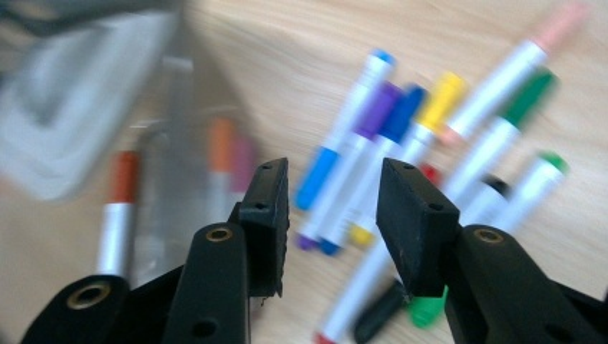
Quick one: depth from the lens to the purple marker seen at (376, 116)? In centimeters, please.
Roughly 22 cm.
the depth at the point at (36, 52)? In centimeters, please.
Roughly 31 cm.
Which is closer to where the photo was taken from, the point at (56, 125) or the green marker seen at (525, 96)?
The green marker seen at (525, 96).
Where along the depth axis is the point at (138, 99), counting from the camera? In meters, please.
Roughly 0.30 m.
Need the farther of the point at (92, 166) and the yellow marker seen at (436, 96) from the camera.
The point at (92, 166).
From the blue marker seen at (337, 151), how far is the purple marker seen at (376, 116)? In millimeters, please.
Roughly 37 mm.
